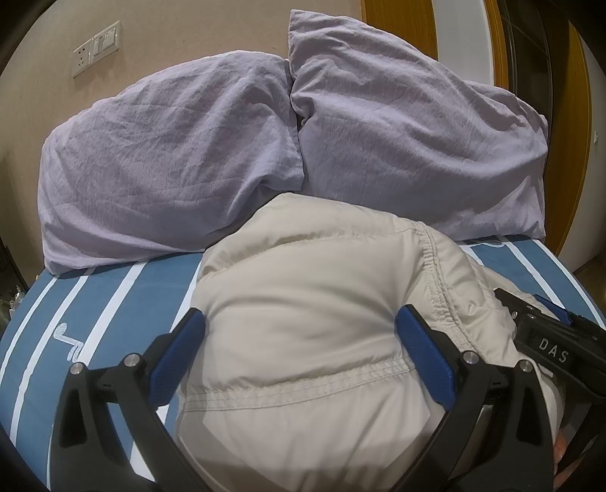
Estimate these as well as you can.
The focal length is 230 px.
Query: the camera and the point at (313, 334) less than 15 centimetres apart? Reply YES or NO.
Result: YES
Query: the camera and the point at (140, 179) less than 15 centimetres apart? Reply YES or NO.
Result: NO
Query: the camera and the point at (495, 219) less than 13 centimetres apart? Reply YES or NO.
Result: NO
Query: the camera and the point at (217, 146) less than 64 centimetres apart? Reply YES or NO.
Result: YES
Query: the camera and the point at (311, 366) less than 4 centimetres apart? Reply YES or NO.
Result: NO
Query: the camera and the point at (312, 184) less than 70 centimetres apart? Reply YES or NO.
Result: YES
